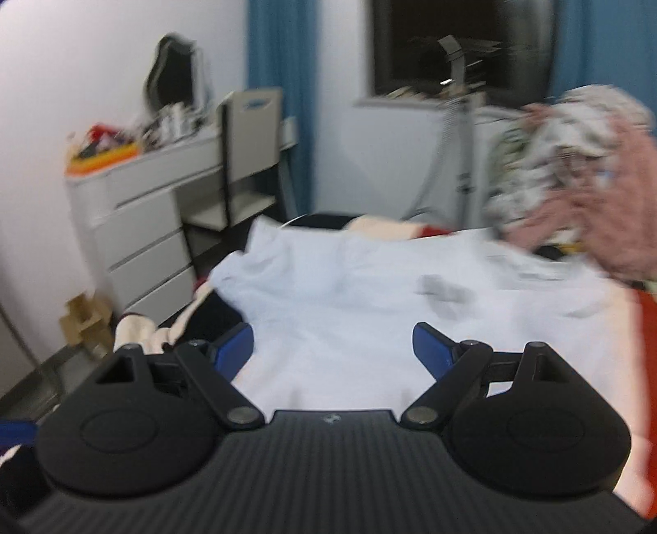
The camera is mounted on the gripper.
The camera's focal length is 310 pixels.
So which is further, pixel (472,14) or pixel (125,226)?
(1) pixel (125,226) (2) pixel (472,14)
(2)
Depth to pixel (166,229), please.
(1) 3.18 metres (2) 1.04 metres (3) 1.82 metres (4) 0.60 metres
(2)
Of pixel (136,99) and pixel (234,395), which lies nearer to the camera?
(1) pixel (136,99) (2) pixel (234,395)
(2)
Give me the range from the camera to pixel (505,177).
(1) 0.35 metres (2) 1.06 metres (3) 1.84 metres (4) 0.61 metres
(2)
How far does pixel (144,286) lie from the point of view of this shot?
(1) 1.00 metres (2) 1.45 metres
(1)
